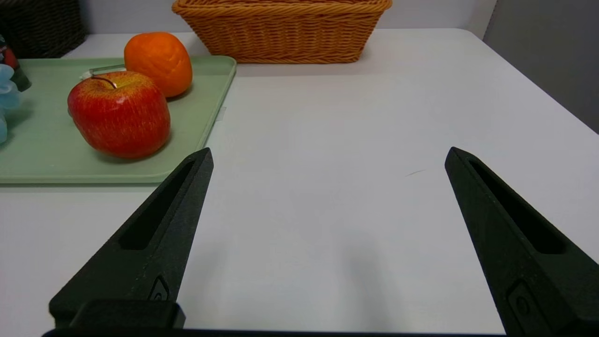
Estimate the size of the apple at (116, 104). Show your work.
Physical size ≈ 7.8 cm
Edge pixels: (109, 72), (130, 158)
Size in the image = sqrt((130 - 109)^2 + (158 - 72)^2) = 89 px
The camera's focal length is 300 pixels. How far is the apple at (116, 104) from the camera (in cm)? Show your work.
Depth = focal length * physical size / size in the image = 300 * 7.8 / 89 = 26.3 cm
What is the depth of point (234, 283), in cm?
19.7
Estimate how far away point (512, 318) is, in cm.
7.7
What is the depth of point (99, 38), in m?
0.574
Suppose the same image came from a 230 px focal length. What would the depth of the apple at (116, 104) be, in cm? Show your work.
Depth = focal length * physical size / size in the image = 230 * 7.8 / 89 = 20.2 cm
